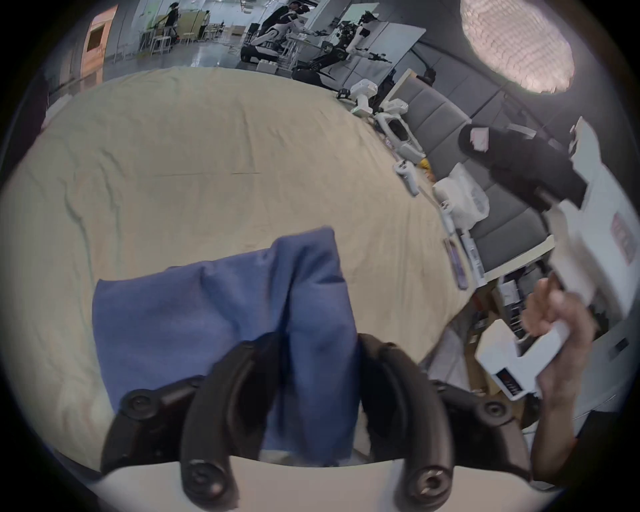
Question: How much distance separates the camera from the point at 423,157? Roughly is fine.
Answer: ~650 mm

Question: Would you say the point at 341,221 is behind the point at 172,252, depth-wise, from the camera's view?
Answer: yep

Question: I want to know how far the point at 447,272 is from the camera. Roughly is fine.
Answer: ~431 mm

Question: I'm trying to tell which is farther from the camera, the point at 374,257 or the point at 281,234.
Answer: the point at 374,257

Question: Compute the depth of the point at 433,280 in camera coordinates. Roughly is fine.
Answer: ~375 mm

Question: Length of the straight line joining the point at 281,234 and the point at 423,157? Roughly is fine.
Answer: ~747 mm

Question: Estimate the true distance between the point at 172,252 and the point at 447,272. Roughly is fine.
Answer: ~568 mm

